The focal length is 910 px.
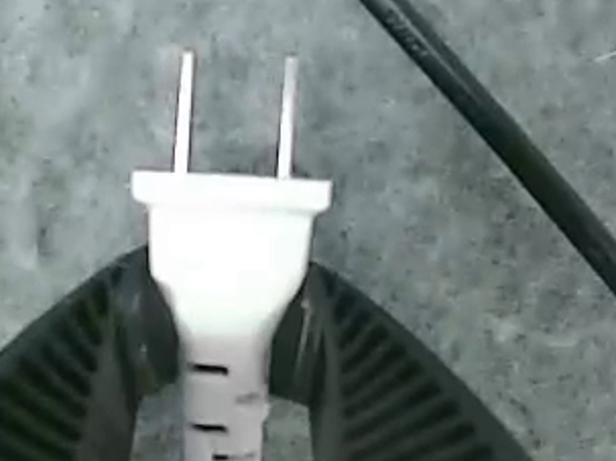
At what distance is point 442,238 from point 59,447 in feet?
0.245

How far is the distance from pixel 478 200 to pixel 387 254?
0.059 ft

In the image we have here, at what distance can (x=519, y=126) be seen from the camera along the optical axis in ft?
0.491

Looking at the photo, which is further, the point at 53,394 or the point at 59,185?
the point at 59,185

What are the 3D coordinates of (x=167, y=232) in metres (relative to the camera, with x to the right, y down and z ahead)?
(-0.018, 0.000, 0.115)

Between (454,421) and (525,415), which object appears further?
(525,415)

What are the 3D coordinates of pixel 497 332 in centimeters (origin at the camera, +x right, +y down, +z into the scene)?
(3.1, 1.6, 15.2)

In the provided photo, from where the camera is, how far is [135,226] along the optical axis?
0.133m

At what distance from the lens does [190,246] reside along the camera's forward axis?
115 millimetres

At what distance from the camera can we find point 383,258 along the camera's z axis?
14.5 cm

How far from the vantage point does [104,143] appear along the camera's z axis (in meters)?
0.130

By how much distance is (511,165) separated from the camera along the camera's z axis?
15.0 centimetres

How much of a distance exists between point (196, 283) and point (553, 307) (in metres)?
0.067

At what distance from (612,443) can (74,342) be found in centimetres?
9.8

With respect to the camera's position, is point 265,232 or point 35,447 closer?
point 35,447

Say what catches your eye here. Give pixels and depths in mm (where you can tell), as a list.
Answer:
- black cord (411, 41)
- white two-prong plug (230, 250): 115 mm

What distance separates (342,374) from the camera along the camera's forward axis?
104 mm

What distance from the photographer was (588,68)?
0.153 meters
